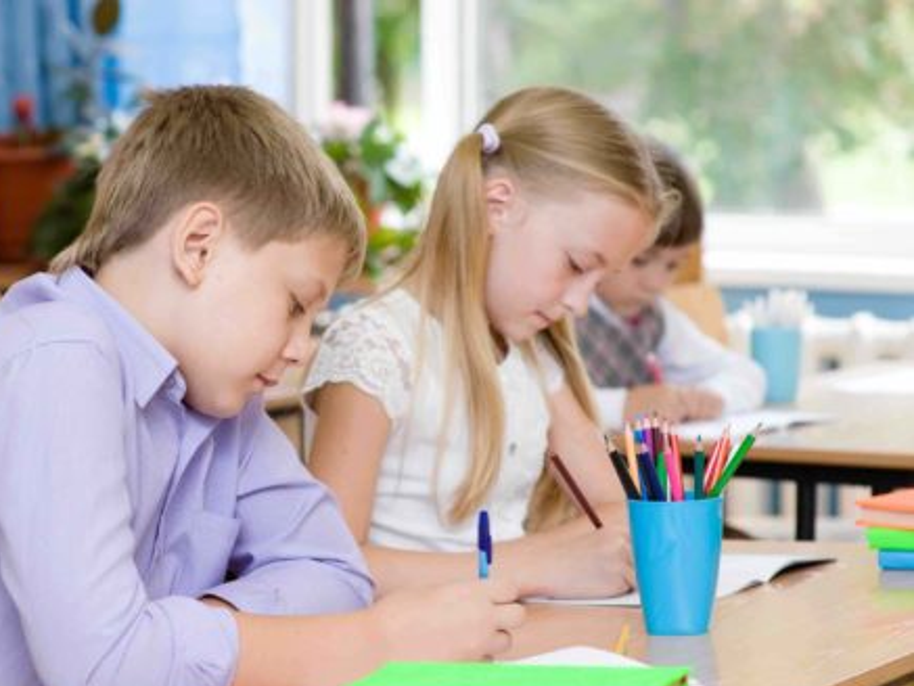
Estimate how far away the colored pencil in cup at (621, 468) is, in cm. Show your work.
Edges: (608, 436), (634, 500)
Physical span parallel to the image plane ≈ 5.2 cm
Apparent span = sqrt((634 - 608)^2 + (500 - 436)^2) = 69 px
Focal length ≈ 3360 px
Depth = focal length * physical span / apparent span = 3360 * 5.2 / 69 = 253.2 cm
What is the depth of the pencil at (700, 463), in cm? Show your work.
Edges: (700, 436), (698, 499)
Physical span parallel to the image plane ≈ 4.8 cm
Apparent span = sqrt((700 - 698)^2 + (499 - 436)^2) = 63 px
Depth = focal length * physical span / apparent span = 3360 * 4.8 / 63 = 256.0 cm
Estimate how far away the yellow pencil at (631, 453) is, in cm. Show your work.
Edges: (629, 423), (638, 492)
Physical span parallel to the image plane ≈ 5.3 cm
Apparent span = sqrt((638 - 629)^2 + (492 - 423)^2) = 70 px
Depth = focal length * physical span / apparent span = 3360 * 5.3 / 70 = 254.4 cm
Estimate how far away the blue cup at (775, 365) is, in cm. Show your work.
Edges: (776, 325), (776, 405)
Physical span parallel to the image plane ≈ 9.9 cm
Apparent span = 405 - 325 = 80 px
Depth = focal length * physical span / apparent span = 3360 * 9.9 / 80 = 415.8 cm
